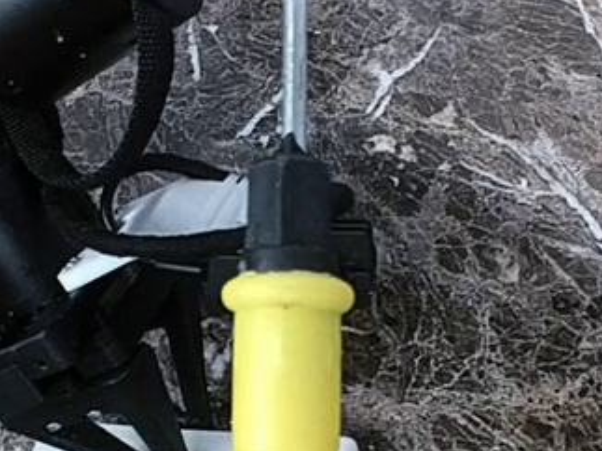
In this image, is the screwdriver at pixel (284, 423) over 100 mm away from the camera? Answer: no
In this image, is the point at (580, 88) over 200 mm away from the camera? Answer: yes
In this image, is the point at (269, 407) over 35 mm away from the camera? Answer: yes
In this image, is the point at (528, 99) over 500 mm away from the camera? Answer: no
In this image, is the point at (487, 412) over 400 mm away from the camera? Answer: no
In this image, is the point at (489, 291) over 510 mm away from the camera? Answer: no
